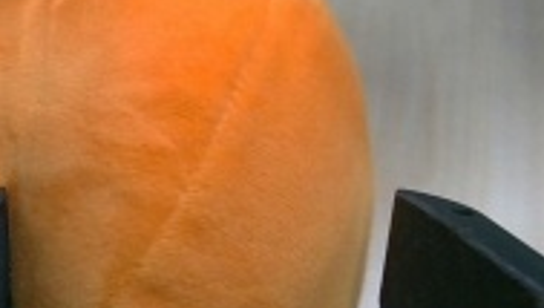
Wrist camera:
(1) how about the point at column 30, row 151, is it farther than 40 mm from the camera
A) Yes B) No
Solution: A) Yes
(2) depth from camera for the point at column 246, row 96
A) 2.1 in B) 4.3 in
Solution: B) 4.3 in
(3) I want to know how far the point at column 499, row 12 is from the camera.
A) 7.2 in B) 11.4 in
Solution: B) 11.4 in
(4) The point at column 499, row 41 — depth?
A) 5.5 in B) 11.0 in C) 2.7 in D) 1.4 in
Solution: B) 11.0 in
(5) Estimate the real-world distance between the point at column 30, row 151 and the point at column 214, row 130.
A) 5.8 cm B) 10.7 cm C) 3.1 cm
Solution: C) 3.1 cm
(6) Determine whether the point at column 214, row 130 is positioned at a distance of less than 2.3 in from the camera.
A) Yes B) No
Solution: B) No
